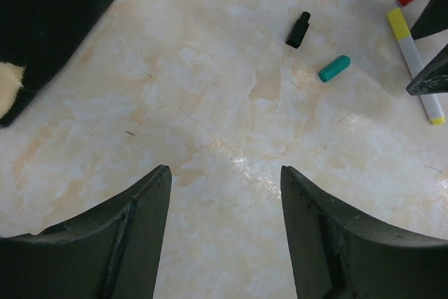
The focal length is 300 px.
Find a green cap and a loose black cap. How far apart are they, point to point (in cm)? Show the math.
Green cap: pixel (334, 69), depth ≈ 28.4 cm
Loose black cap: pixel (298, 30), depth ≈ 28.2 cm
Offset in the image plane ≈ 5.0 cm
Depth offset = 28.4 − 28.2 = 0.2 cm
Straight-line distance = √(offset in the image plane² + depth offset²) = √(5.0² + 0.2²) = 5.0 cm
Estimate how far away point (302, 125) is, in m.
0.29
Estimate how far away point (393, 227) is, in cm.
7.9
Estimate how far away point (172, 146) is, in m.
0.28
